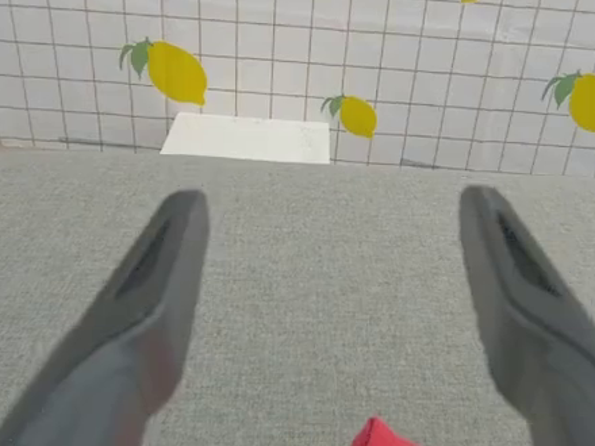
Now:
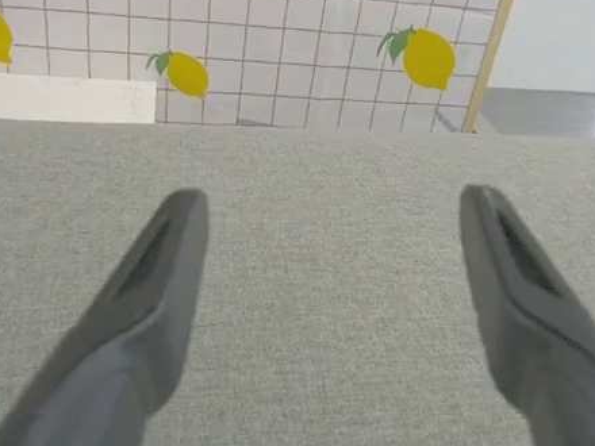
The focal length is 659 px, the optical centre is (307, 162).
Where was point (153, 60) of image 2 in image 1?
[327, 103]
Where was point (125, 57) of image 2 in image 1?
[302, 100]
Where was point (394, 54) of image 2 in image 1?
[559, 98]
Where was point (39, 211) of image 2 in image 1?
[296, 236]
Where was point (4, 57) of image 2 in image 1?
[199, 99]
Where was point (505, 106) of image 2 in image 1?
out of view
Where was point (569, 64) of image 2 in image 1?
out of view
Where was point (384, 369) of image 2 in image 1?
out of view
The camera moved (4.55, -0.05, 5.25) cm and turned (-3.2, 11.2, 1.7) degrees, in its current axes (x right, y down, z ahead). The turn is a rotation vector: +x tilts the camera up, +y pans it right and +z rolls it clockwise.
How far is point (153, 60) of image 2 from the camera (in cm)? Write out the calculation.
Same point in image 1: (327, 103)
Lens distortion: small
With the camera's turn undone = (327, 103) rotated by (3.2, -11.2, -1.7) degrees = (194, 66)
Disparity in x = 194 − 153 = 41 px
Pixels from centre = 194 − 307 = -113 px
Depth = (focal length × move right − pixels from centre × move ahead) / disparity = (659 × 4.55 − (-113) × 5.25) / 41 = (2998.45 − (-593.25)) / 41 = 3591.7 / 41 = 87.6 cm
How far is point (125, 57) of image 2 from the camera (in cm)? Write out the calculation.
Same point in image 1: (302, 100)
Lens distortion: small
With the camera's turn undone = (302, 100) rotated by (3.2, -11.2, -1.7) degrees = (168, 63)
Disparity in x = 168 − 125 = 43 px
Pixels from centre = 168 − 307 = -139 px
Depth = (focal length × move right − pixels from centre × move ahead) / disparity = (659 × 4.55 − (-139) × 5.25) / 43 = (2998.45 − (-729.75)) / 43 = 3728.2 / 43 = 86.7 cm
